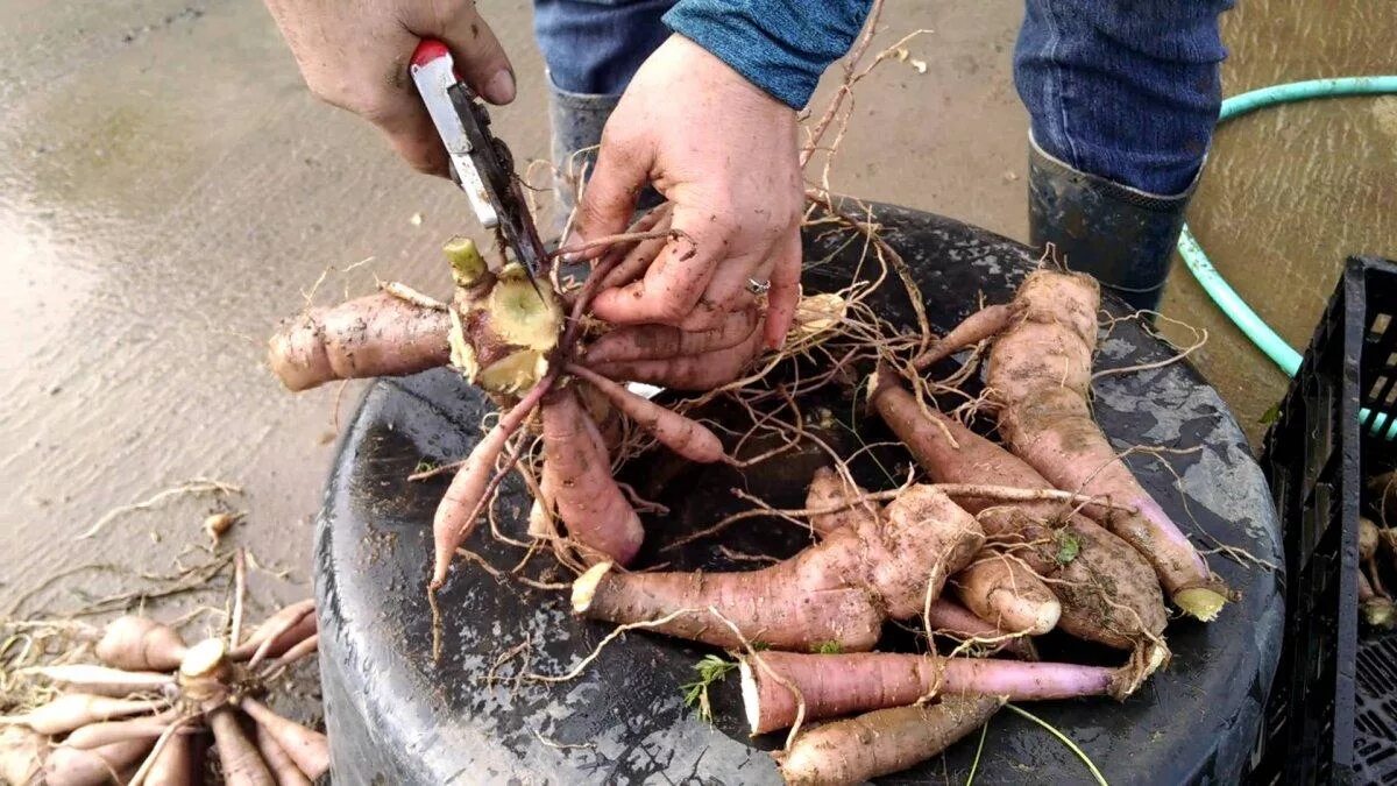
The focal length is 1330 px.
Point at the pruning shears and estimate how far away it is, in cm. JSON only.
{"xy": [475, 153], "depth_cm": 62.0}
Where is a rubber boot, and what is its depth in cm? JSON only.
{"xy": [1104, 227], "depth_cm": 96.8}
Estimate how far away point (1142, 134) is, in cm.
93.9
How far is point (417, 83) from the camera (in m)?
0.627
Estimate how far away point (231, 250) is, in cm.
137.8
